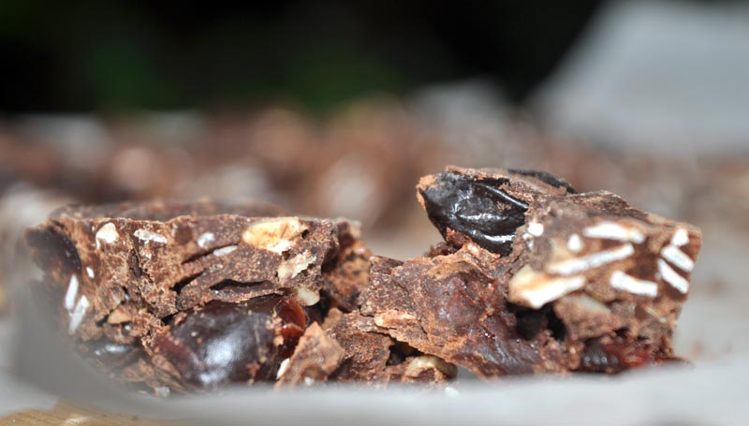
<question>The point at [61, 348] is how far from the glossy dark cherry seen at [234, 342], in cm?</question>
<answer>Around 2.5 centimetres, point to point.</answer>
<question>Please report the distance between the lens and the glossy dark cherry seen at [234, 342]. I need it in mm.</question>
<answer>About 107 millimetres from the camera.</answer>
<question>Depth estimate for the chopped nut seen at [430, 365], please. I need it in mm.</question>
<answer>Estimated at 113 millimetres.</answer>
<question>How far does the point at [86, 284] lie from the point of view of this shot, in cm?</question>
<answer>About 11.6 centimetres.</answer>
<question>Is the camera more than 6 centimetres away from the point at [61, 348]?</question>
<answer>Yes.</answer>
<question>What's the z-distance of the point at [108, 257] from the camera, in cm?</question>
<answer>Roughly 11.3 centimetres from the viewpoint.</answer>
